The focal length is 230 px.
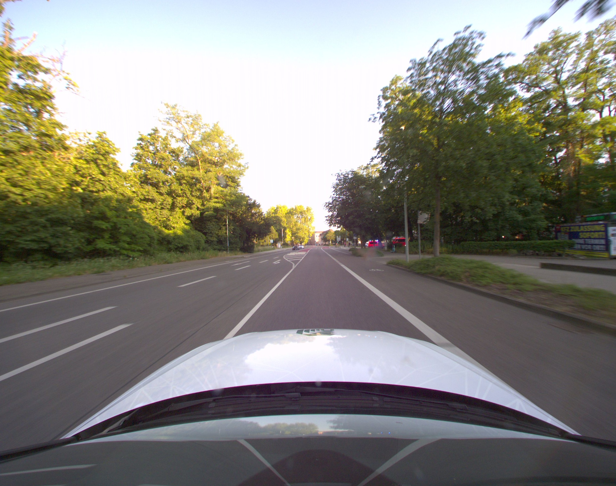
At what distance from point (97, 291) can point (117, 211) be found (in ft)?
43.8

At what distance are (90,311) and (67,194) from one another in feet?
44.2

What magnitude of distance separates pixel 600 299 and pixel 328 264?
1306cm

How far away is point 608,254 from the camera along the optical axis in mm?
16562

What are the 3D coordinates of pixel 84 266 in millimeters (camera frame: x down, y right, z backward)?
(1554, -14260, -14442)

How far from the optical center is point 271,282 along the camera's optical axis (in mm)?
9046

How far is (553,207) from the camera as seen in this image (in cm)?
2861

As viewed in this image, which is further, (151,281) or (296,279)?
(151,281)

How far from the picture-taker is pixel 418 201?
13437 millimetres

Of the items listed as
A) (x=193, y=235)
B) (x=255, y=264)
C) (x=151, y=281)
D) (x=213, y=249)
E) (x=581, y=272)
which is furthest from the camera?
(x=213, y=249)

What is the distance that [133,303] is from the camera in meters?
6.43

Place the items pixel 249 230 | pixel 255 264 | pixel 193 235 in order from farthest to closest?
pixel 249 230 → pixel 193 235 → pixel 255 264

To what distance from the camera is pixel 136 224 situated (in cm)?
2099

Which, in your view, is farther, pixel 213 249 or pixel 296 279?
pixel 213 249

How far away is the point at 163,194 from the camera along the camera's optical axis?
104ft

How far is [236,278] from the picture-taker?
10781mm

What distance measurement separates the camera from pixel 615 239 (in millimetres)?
16399

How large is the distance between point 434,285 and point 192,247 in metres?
26.9

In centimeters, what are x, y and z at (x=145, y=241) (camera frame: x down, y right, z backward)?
(-4, -1392, -1927)

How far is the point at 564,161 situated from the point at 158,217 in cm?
3576

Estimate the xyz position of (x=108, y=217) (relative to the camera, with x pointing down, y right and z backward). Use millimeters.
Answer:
(-1811, -15250, -17212)

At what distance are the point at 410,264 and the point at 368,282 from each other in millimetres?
4855

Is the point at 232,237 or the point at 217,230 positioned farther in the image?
the point at 232,237
